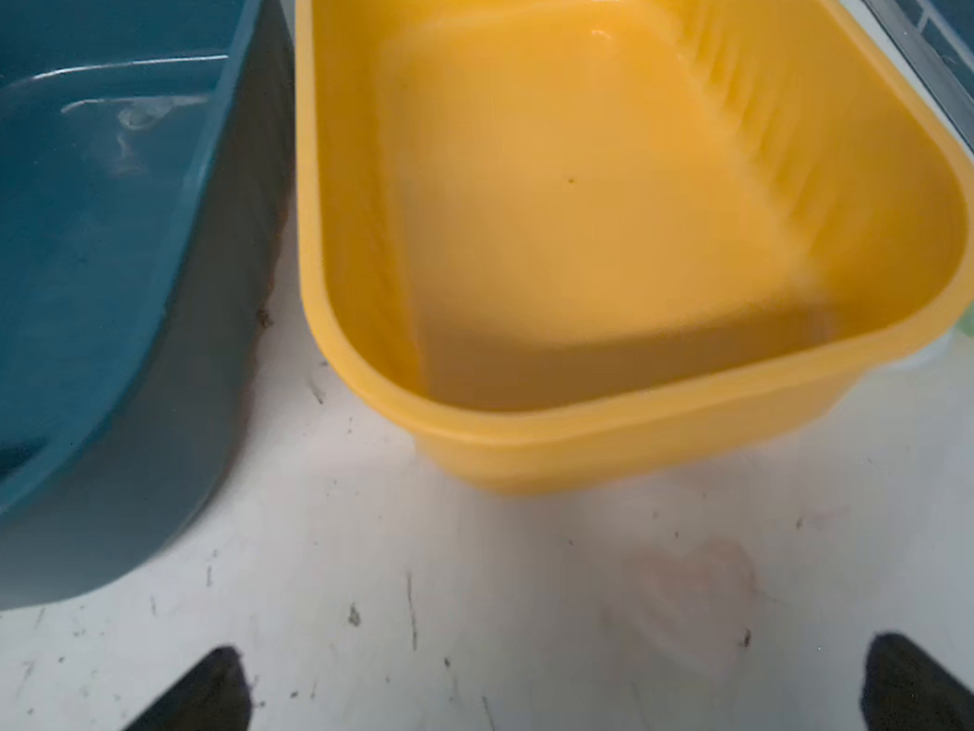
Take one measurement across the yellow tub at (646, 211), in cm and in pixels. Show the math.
True size ≈ 16.3 cm
Edge pixels: (300, 219), (903, 80)
Apparent size = √((903 − 300)² + (219 − 80)²) = 619 px
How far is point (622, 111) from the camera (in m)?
0.269
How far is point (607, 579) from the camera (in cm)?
16.8
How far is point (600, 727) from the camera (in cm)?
15.0
